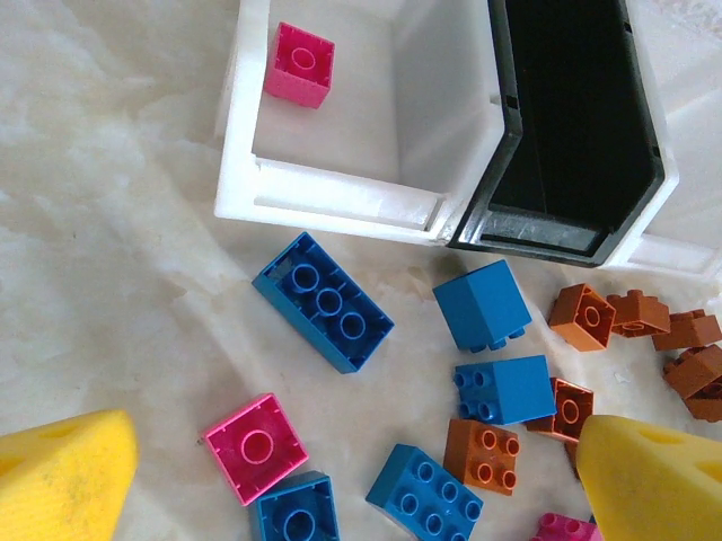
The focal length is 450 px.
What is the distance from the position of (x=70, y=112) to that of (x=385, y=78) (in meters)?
0.180

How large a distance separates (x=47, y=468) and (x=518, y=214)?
23.2 cm

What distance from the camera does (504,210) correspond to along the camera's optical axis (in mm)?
239

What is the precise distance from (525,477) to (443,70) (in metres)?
0.235

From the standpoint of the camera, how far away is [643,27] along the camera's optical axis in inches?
11.44

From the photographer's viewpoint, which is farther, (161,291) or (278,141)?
(278,141)

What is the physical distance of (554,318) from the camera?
28.8 cm

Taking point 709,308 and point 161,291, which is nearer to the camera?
point 161,291

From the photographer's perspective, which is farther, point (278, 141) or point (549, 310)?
point (549, 310)

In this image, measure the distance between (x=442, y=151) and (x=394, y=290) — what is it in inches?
3.12

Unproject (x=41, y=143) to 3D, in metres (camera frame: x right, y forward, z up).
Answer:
(-0.138, 0.194, 0.058)

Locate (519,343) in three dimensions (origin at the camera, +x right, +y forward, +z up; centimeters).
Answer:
(10.5, 28.0, -4.4)

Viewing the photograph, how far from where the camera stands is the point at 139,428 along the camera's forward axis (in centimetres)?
18.2

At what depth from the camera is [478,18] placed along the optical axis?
22.0cm

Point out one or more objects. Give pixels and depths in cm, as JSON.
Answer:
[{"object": "pink square", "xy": [254, 448], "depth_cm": 18.0}, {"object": "black tray", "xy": [563, 112], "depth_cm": 31.2}]

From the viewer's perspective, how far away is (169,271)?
20.3 centimetres

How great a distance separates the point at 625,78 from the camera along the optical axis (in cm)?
27.2

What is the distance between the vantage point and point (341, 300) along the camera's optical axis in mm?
212
